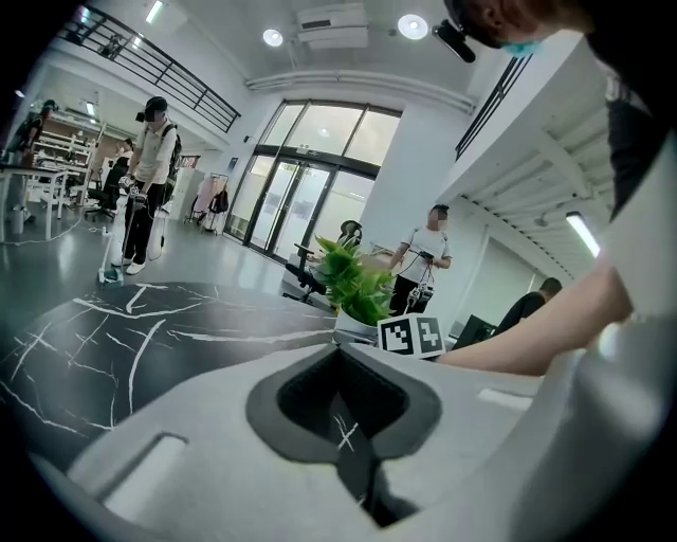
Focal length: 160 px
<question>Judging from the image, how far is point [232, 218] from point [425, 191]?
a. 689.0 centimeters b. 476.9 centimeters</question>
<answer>b.</answer>
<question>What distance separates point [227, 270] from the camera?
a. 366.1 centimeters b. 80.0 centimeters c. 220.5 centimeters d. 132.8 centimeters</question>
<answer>c.</answer>
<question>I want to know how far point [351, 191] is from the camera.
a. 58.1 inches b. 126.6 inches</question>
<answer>b.</answer>
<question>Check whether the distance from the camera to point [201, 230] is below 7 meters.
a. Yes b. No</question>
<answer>a.</answer>
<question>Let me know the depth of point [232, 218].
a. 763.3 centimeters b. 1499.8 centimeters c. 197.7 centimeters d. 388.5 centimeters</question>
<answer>d.</answer>
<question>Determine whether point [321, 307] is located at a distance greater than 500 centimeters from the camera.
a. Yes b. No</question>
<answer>b.</answer>
